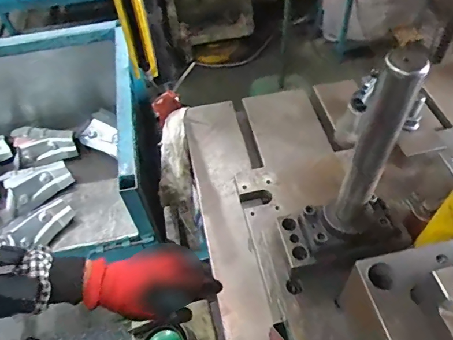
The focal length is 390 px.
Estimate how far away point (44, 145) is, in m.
1.31
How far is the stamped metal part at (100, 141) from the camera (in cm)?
134.9
